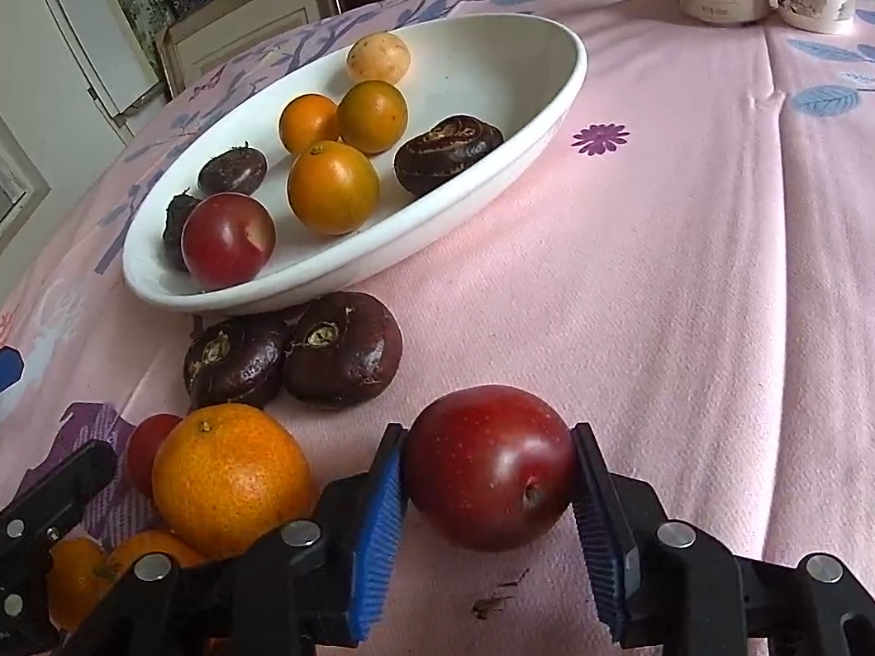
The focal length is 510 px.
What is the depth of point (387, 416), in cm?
15.3
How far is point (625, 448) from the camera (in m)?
0.12
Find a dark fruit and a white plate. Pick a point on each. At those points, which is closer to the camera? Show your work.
Dark fruit: at (489, 464), depth ≈ 9.8 cm
White plate: at (508, 69), depth ≈ 26.3 cm
Compare the depths: 9.8 < 26.3
Answer: dark fruit
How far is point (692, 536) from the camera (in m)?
0.08
